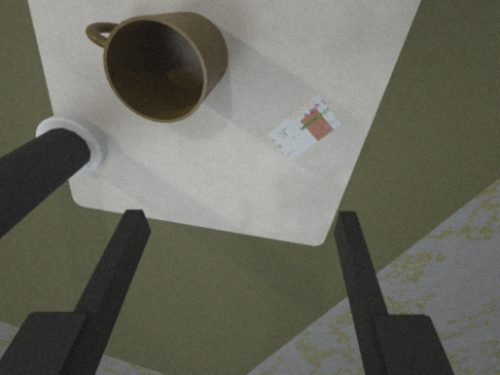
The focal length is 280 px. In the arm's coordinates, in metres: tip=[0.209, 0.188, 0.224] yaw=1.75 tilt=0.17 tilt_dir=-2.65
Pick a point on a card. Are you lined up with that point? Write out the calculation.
Card: at (304, 128)
Going straight down, the gripper lands at: (269, 77)
Offset right in the image ≈ 0.050 m
Offset up in the image ≈ -0.066 m
Image right, in the arm's axes = (cos(yaw), sin(yaw)) = (cos(1.75), sin(1.75)) = (-0.178, 0.984)
Image up, in the arm's axes = (-sin(yaw), cos(yaw)) = (-0.984, -0.178)
Move = offset right · image right + offset up · image up = 0.050 · (-0.178, 0.984) + (-0.066) · (-0.984, -0.178) = (0.056, 0.061) m
Target = tip + move = (0.209, 0.188) + (0.056, 0.061) = (0.265, 0.249) m
Distance to move = √(0.056² + 0.061²) = 0.083 m
Lined up (within 0.02 m)? 0.083 ≥ 0.02, so no
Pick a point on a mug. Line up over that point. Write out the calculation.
Mug: at (161, 62)
Going straight down, the gripper lands at: (269, 77)
Offset right in the image ≈ -0.131 m
Offset up in the image ≈ 0.016 m
Image right, in the arm's axes = (cos(yaw), sin(yaw)) = (cos(1.75), sin(1.75)) = (-0.178, 0.984)
Image up, in the arm's axes = (-sin(yaw), cos(yaw)) = (-0.984, -0.178)
Move = offset right · image right + offset up · image up = -0.131 · (-0.178, 0.984) + 0.016 · (-0.984, -0.178) = (0.008, -0.132) m
Target = tip + move = (0.209, 0.188) + (0.008, -0.132) = (0.217, 0.056) m
Distance to move = √(0.008² + (-0.132)²) = 0.132 m
Lined up already (within 0.02 m)? 0.132 ≥ 0.02, so no
